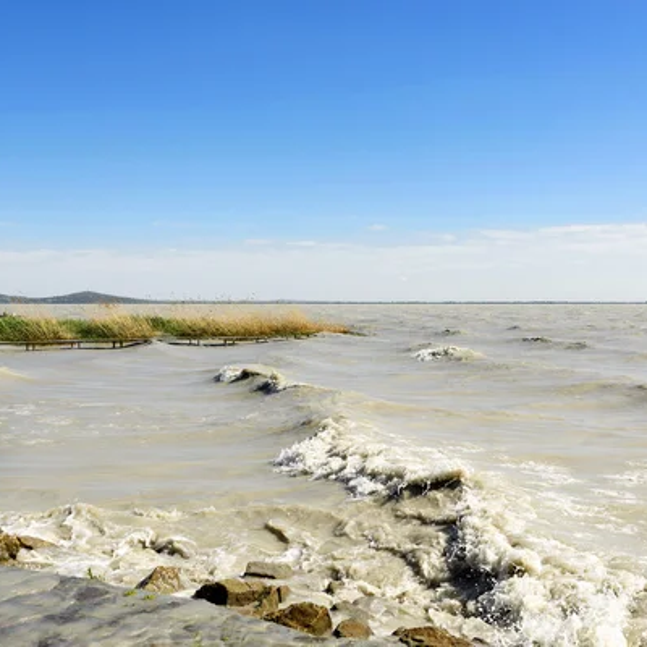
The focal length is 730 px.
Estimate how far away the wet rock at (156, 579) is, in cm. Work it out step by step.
Edge pixels: (136, 585), (182, 585)
Physical span ≈ 37.6 cm
Apparent span = 182 - 136 = 46 px
Distance from the camera = focal length × physical span / apparent span = 730 × 37.6 / 46 = 596.7 cm
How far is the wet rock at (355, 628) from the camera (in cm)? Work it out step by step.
Edge pixels: (333, 630), (372, 632)
Physical span ≈ 27.2 cm
Apparent span = √((372 - 333)² + (632 - 630)²) = 39 px
Distance from the camera = focal length × physical span / apparent span = 730 × 27.2 / 39 = 509.1 cm
